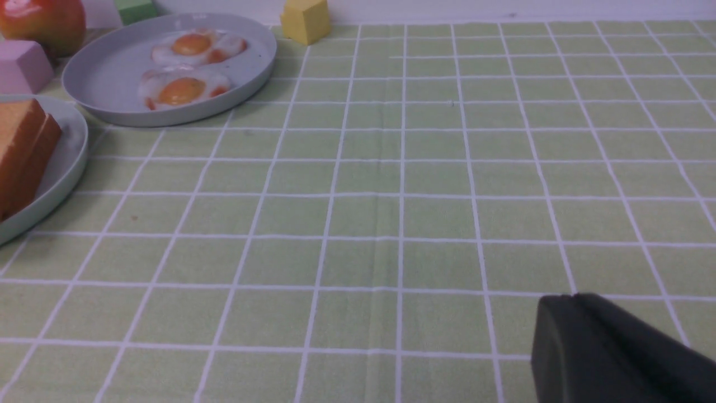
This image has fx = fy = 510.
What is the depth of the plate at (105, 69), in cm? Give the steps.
True size ≈ 18.2 cm
Opposite edges: (66, 91), (276, 49)
Size in the image = √((276 − 66)² + (91 − 49)²) = 214 px
Depth = focal length × true size ÷ size in the image = 510 × 18.2 ÷ 214 = 43.4 cm
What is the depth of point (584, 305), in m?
0.098
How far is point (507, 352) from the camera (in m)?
0.255
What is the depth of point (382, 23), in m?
0.540
